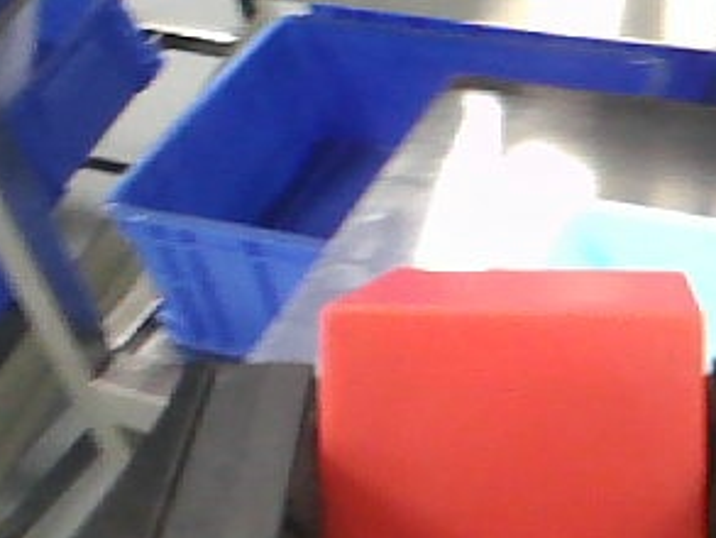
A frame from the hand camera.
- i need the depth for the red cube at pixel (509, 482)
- About 4.3 in.
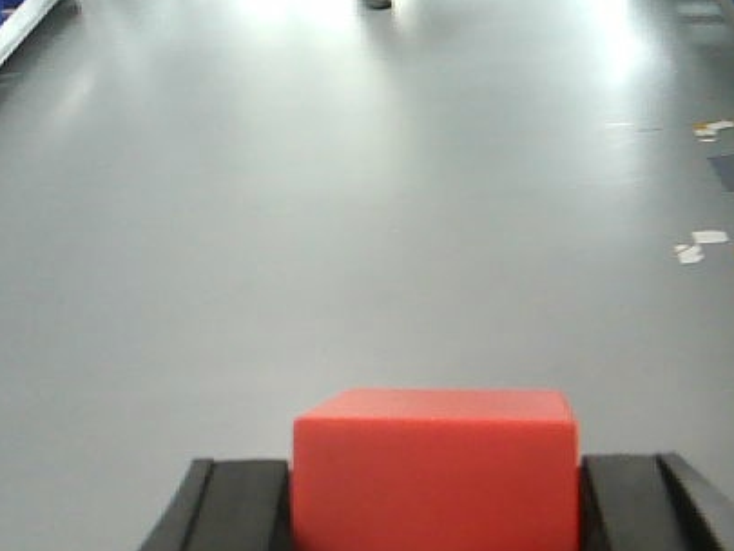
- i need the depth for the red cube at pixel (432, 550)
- About 4.1 in.
